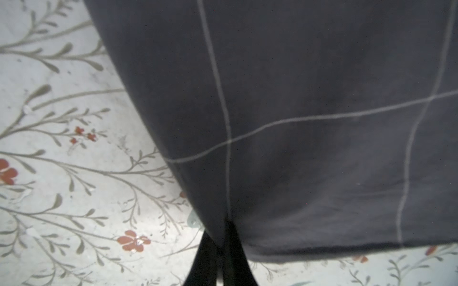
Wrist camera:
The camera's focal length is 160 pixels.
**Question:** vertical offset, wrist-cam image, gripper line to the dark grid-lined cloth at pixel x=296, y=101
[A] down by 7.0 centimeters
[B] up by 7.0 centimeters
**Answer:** B

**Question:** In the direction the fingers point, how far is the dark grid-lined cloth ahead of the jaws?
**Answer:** 1.0 centimeters

